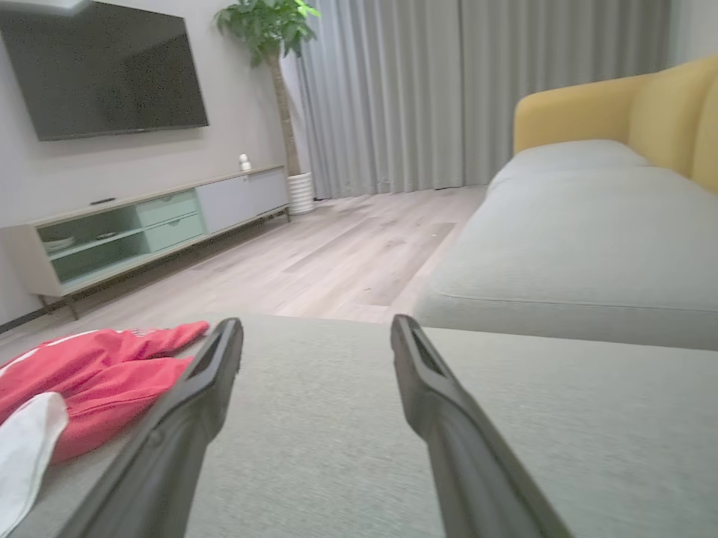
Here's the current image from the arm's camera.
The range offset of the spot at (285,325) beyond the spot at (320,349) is 9 cm.
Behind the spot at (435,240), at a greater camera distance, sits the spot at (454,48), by 129 cm.
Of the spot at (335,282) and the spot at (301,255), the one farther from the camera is the spot at (301,255).
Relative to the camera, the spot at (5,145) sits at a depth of 162 cm.
